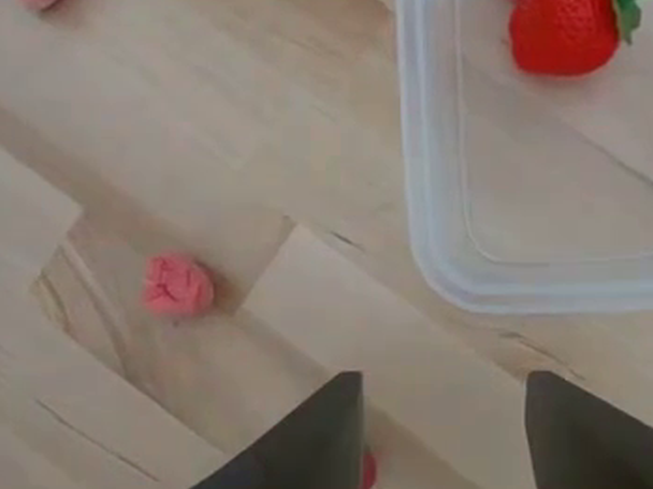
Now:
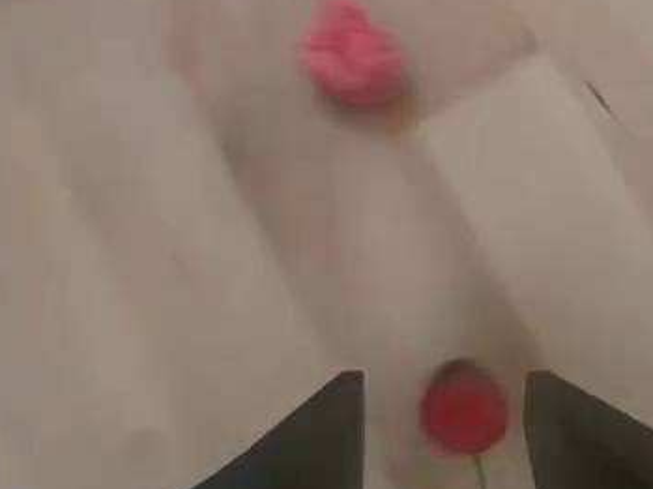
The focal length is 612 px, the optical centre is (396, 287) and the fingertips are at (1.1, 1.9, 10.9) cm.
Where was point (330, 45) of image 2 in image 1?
[162, 293]
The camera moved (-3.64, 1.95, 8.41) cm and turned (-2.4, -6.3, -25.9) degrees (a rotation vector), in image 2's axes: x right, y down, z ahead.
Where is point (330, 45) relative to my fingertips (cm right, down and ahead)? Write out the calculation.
Same point in image 1: (162, 293)
Lens distortion: small
Without the rotation = (162, 293) rotated by (2.4, 6.3, 25.9) degrees = (259, 183)
Shift in y = 183 - 45 = 138 px
Pixels from centre = 183 - 287 = -104 px
Depth = (focal length × move down - pixels from centre × move ahead) / shift = (612 × 1.95 - (-104) × 8.41) / 138 = (1193.4 - (-874.64)) / 138 = 2068.04 / 138 = 15.0 cm
Right of the camera = (x - centre x) × depth / focal length = (330 - 396) × 15.0 / 612 = -1.6 cm
Down from the camera = (y - centre y) × depth / focal length = (45 - 287) × 15.0 / 612 = -5.9 cm
From the fingertips = (right, down, depth) - fingertips = (-1.6, -5.9, 15.0) - (1.1, 1.9, 10.9) = (-2.7, -7.8, 4.1) cm
Would the fingertips close on that exact spot? no
